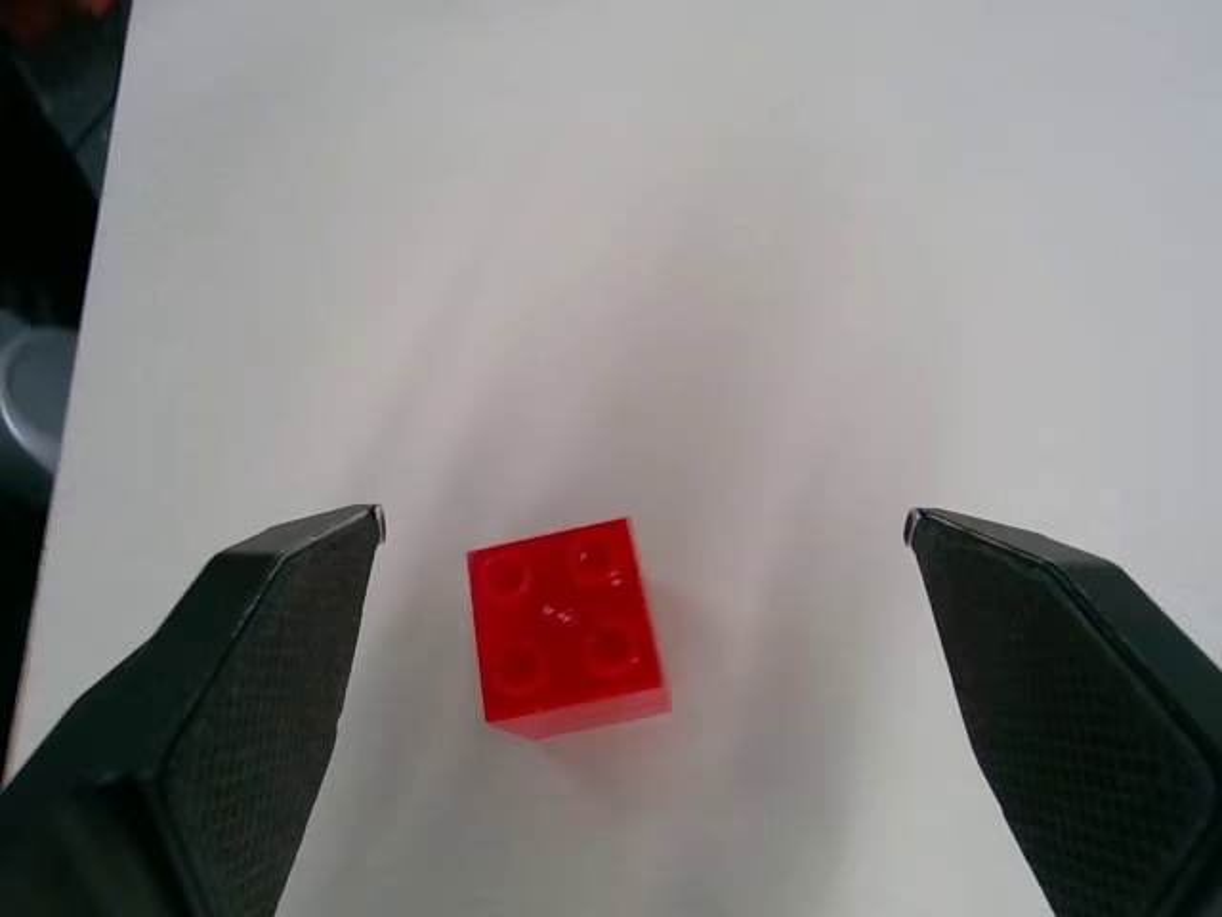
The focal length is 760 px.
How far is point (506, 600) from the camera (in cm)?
13.1
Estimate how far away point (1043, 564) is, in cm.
7.4
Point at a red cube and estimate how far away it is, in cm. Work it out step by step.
Position in the image: (568, 623)
Edge pixels: (476, 652), (649, 614)
Size in pixels = √((649 - 476)² + (652 - 614)²) = 177 px
Real size ≈ 3.0 cm
Distance from the camera = focal length · real size / size in pixels = 760 · 3.0 / 177 = 12.9 cm
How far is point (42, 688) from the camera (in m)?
0.17
